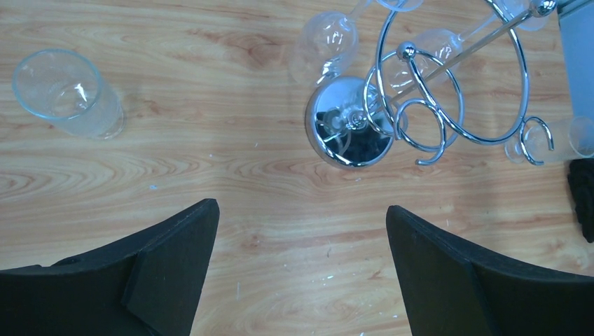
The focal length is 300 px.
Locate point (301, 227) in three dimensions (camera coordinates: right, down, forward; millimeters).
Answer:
(-1, 80, 436)

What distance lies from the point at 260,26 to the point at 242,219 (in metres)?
0.286

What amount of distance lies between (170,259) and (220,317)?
341mm

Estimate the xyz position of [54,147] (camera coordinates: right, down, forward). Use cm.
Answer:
(-29.7, -2.9, 35.8)

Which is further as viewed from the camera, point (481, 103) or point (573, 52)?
point (573, 52)

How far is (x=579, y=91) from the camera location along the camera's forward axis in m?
0.676

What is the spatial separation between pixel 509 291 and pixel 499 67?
0.669 m

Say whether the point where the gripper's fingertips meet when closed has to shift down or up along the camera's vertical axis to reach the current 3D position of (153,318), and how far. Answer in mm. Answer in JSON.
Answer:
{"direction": "down", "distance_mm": 24}

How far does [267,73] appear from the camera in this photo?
1.468ft

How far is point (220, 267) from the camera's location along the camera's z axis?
0.398 m

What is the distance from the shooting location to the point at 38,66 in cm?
27.6

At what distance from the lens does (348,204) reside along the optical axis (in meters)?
0.462

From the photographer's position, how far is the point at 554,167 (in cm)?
59.9

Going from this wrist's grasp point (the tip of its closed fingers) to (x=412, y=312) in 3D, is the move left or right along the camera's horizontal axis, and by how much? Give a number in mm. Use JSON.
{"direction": "right", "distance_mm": 42}

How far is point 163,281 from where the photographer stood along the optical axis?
92 mm

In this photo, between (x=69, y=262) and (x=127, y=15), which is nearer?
(x=69, y=262)

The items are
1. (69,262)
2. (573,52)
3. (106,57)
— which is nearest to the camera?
(69,262)

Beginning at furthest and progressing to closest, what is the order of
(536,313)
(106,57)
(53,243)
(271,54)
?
(271,54) → (106,57) → (53,243) → (536,313)

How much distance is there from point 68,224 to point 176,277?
345mm

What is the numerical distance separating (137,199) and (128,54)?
0.191 metres

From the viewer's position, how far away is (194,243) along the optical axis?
0.118 metres

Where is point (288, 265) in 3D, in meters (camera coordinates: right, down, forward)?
(-0.020, 0.132, 0.423)

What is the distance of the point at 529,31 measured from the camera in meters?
0.622

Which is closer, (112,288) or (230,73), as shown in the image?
(112,288)

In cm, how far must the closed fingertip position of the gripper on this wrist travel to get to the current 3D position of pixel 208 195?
28.4

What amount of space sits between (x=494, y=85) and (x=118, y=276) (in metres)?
0.681

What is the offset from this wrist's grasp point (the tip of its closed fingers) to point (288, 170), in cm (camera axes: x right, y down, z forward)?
(-2.0, -2.0, 29.0)
